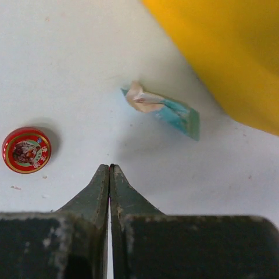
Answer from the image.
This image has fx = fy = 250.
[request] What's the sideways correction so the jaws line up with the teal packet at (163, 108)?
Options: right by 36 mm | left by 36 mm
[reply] right by 36 mm
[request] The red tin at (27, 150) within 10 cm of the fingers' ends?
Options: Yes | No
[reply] Yes
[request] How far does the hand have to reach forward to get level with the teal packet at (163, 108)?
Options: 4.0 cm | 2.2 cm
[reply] 4.0 cm
